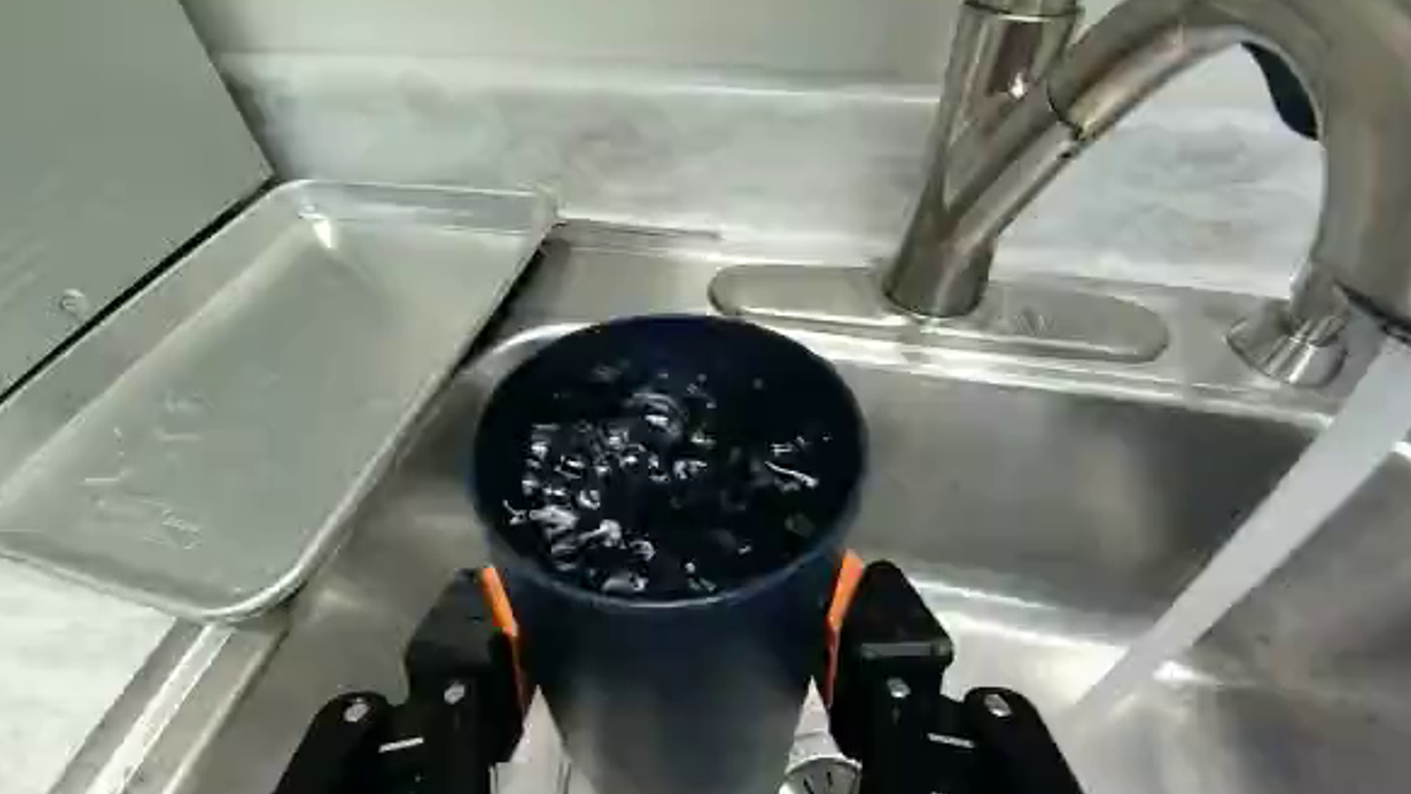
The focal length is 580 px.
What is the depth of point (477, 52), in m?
0.411
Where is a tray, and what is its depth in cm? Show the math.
Position in the image: (188, 460)
Endpoints: (54, 572), (520, 194)
Span in pixels = √((520 − 54)² + (572 − 194)²) = 600 px
Physical span ≈ 33.7 cm
Depth = focal length × physical span ÷ span in pixels = 580 × 33.7 ÷ 600 = 32.6 cm
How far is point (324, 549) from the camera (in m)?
0.247
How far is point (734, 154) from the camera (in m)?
0.394
